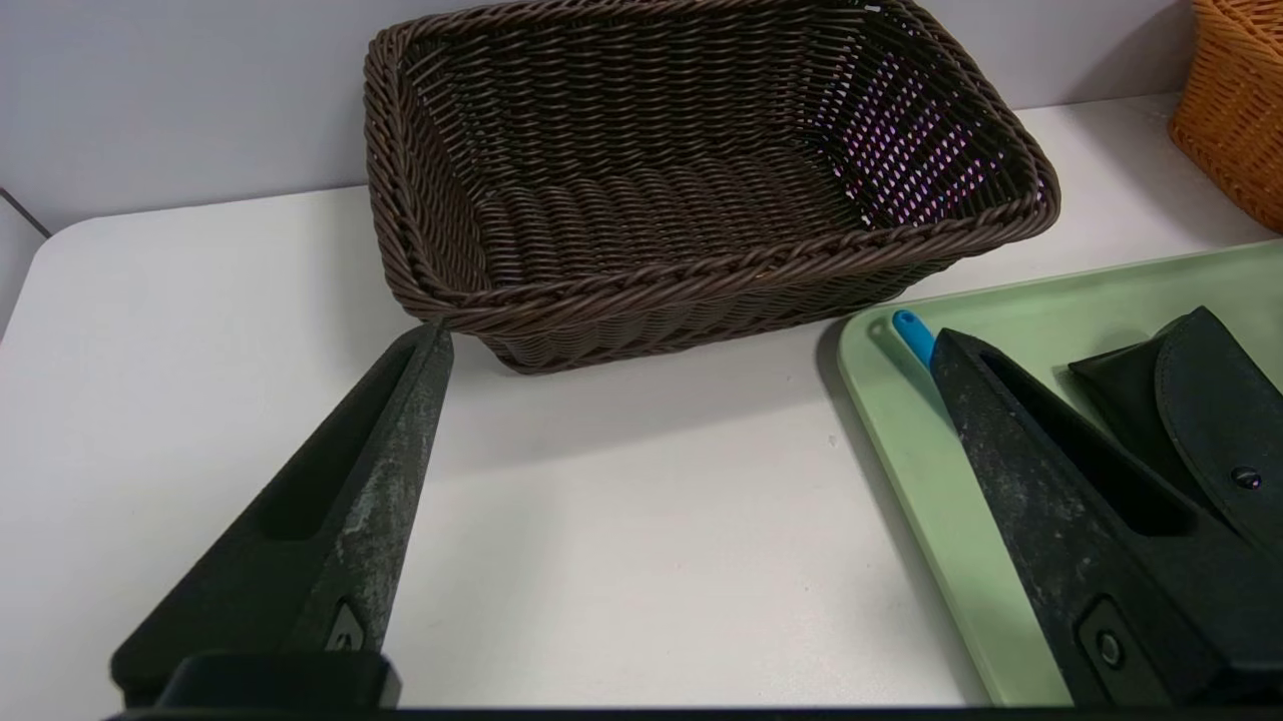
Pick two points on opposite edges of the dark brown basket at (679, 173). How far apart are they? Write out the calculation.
Physical size ≈ 29.7 cm
Edges: (374, 213), (1005, 107)
Apparent size = √((1005 - 374)² + (213 - 107)²) = 640 px
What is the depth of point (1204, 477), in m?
0.286
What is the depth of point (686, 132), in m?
0.406
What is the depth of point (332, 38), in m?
0.337
